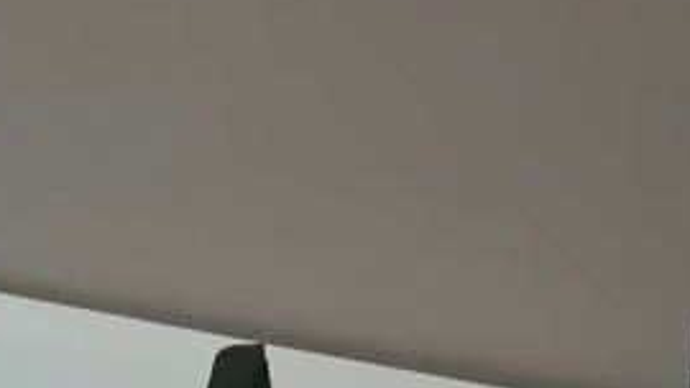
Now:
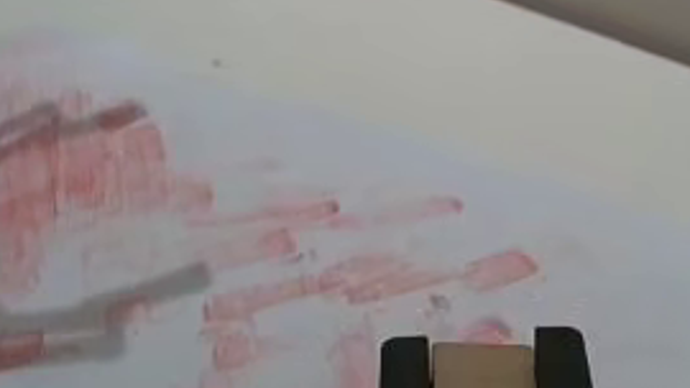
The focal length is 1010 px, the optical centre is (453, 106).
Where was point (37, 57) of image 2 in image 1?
out of view
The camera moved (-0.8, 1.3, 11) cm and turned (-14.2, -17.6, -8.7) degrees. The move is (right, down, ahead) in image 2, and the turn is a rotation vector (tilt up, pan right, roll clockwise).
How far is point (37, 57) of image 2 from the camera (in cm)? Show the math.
Match in image 1: out of view, so can't triangulate
Estimated depth ≈ 38.7 cm
